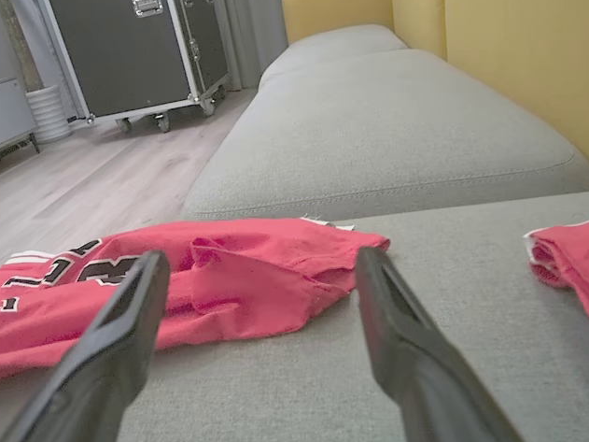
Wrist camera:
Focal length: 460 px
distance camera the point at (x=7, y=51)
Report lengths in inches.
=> around 123.3 inches
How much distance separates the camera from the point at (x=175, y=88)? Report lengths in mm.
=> around 2590 millimetres
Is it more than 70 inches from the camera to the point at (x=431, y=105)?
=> no
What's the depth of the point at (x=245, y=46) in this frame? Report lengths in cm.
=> around 352.9 centimetres
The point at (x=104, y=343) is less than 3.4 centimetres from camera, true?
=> no
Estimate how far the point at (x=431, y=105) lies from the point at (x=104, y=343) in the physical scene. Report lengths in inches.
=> around 31.2 inches
